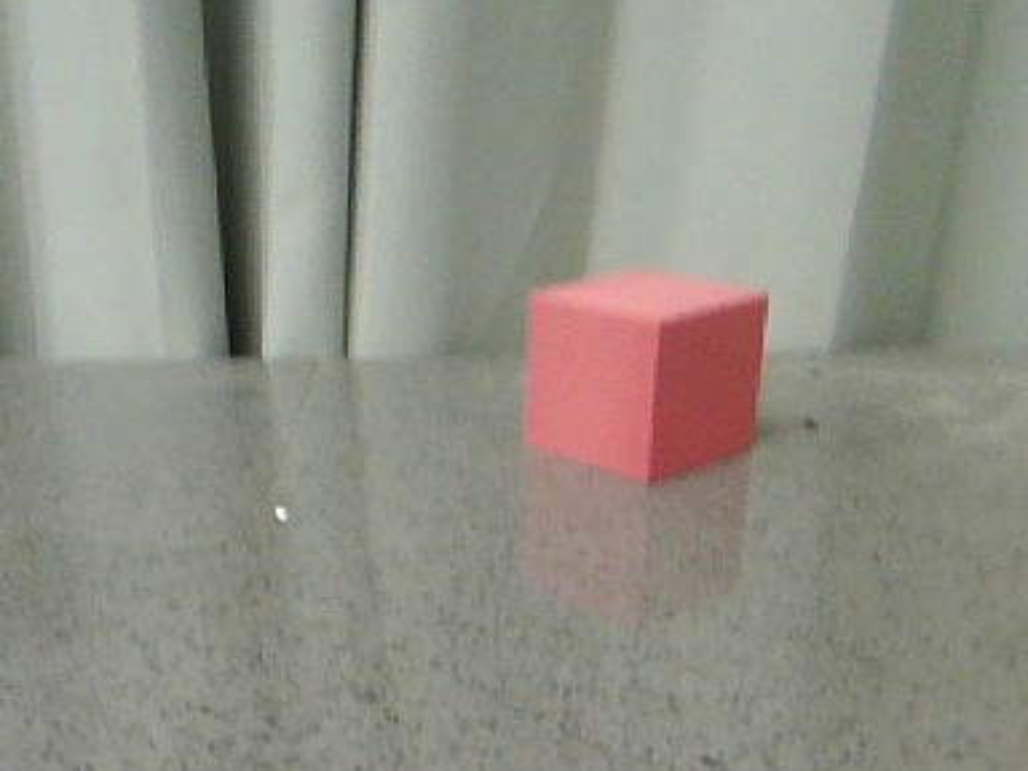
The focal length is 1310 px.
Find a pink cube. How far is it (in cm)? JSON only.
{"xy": [643, 360], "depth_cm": 44.6}
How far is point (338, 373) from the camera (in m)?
0.599
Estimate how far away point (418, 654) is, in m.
0.353
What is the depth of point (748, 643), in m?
0.354
